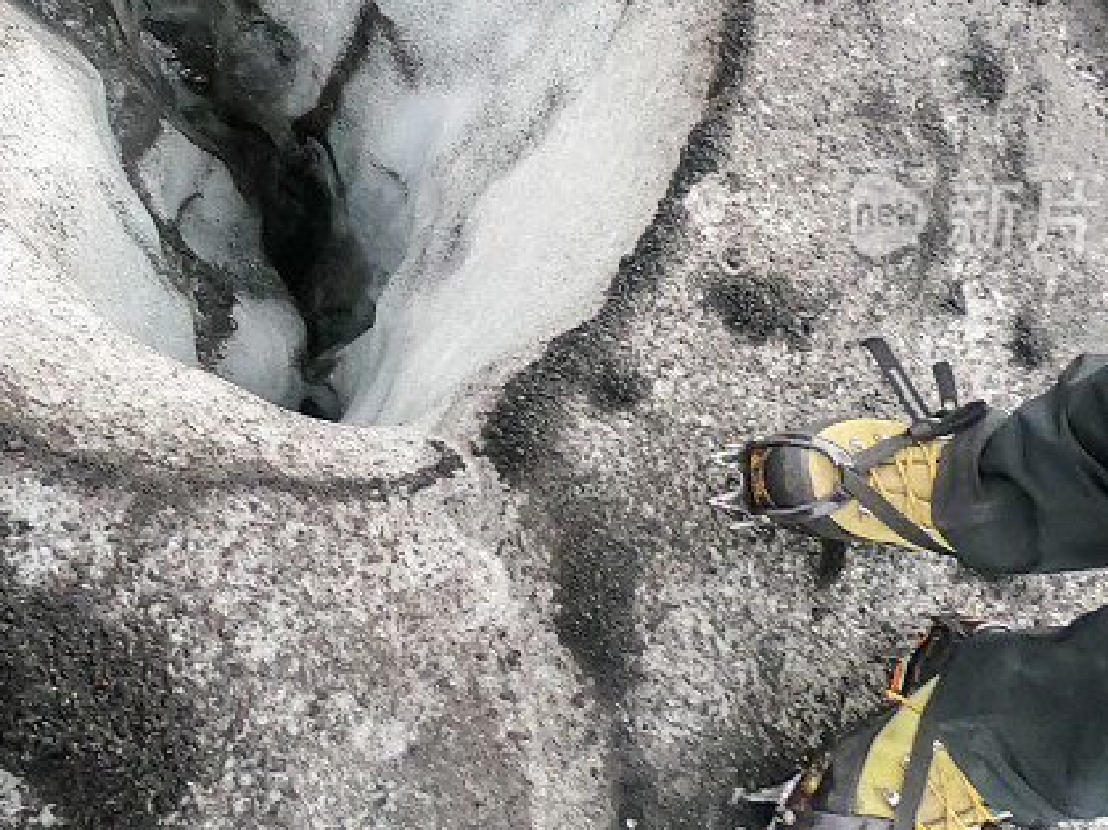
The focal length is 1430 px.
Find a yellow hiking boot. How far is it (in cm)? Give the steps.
Position in the image: (858, 469)
Edges: (733, 514), (985, 416)
Apparent size = √((985 - 733)² + (514 - 416)²) = 270 px
Real size ≈ 22.0 cm
Distance from the camera = focal length × real size / apparent size = 1430 × 22.0 / 270 = 116.5 cm
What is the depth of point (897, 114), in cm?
137.3
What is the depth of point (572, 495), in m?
1.22
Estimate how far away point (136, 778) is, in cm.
106.9
